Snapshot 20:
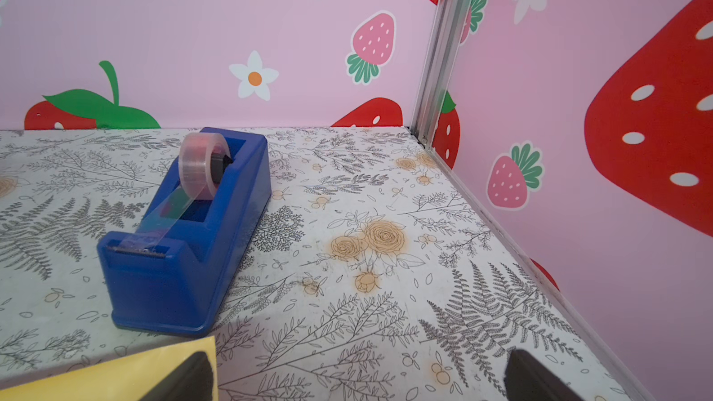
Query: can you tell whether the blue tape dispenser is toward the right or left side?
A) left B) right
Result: A
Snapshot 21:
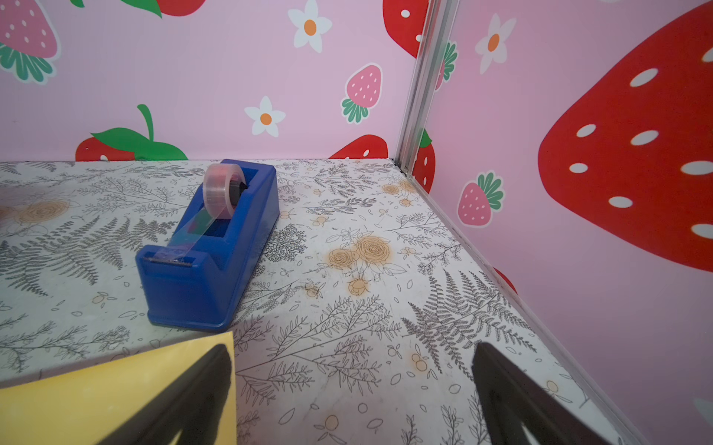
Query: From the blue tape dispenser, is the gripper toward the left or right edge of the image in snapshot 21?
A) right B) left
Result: A
